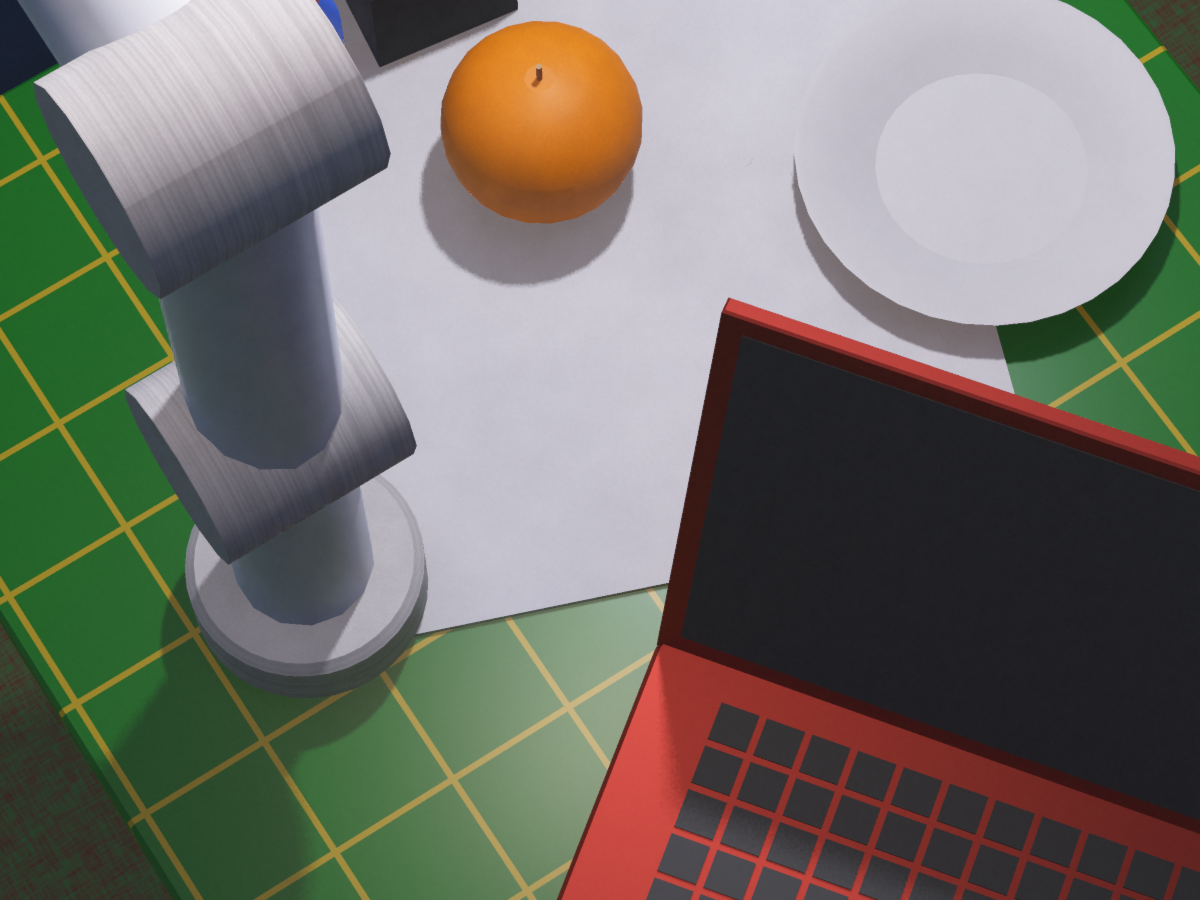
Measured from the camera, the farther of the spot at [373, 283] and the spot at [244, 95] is the spot at [373, 283].
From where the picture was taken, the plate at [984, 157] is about 1.53 m away.
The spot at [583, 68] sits 1.47 m from the camera.
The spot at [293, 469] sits 1.27 m from the camera.
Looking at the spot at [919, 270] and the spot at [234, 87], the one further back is the spot at [919, 270].
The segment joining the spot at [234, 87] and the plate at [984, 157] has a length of 0.57 m.
